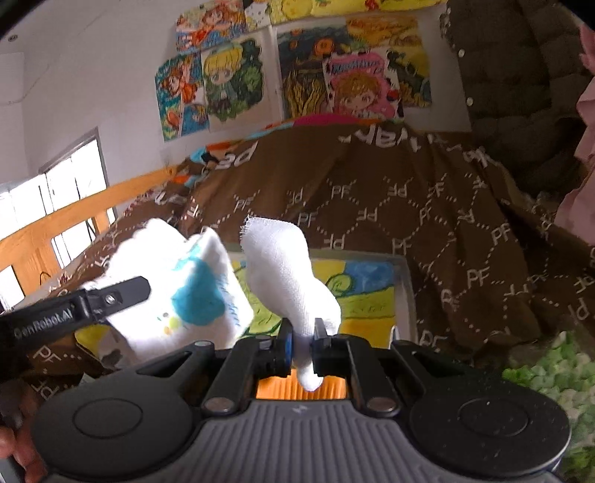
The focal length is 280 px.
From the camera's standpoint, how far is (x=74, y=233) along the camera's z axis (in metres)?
1.497

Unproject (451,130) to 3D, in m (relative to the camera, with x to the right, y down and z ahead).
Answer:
(0.528, -0.449, 0.785)

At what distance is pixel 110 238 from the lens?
1.575 feet

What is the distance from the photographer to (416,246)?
362 mm

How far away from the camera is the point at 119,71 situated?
0.906 m

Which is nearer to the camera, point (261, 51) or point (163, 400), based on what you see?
point (163, 400)

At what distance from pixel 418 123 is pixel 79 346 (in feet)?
3.421

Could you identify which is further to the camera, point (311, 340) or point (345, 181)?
point (345, 181)

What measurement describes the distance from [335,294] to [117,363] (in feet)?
0.860

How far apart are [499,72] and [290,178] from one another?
557 millimetres

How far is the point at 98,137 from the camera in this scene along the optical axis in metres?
1.091

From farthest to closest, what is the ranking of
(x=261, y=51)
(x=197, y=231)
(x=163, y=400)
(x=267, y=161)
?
(x=261, y=51) > (x=267, y=161) > (x=197, y=231) > (x=163, y=400)

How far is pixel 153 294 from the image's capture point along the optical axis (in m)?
0.171

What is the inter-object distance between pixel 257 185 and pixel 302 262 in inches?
15.59

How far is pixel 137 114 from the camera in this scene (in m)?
0.999

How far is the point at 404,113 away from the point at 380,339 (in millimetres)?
830

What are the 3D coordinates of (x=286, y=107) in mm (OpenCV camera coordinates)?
(-53, -540, 885)

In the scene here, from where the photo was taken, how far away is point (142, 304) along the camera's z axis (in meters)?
0.164

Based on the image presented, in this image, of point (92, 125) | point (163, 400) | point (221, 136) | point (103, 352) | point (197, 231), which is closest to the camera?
point (163, 400)

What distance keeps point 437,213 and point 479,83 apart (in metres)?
0.445

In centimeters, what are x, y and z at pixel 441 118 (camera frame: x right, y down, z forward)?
(48.7, -48.6, 77.8)

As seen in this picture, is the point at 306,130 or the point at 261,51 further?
the point at 261,51

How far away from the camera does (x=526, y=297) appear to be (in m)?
0.214
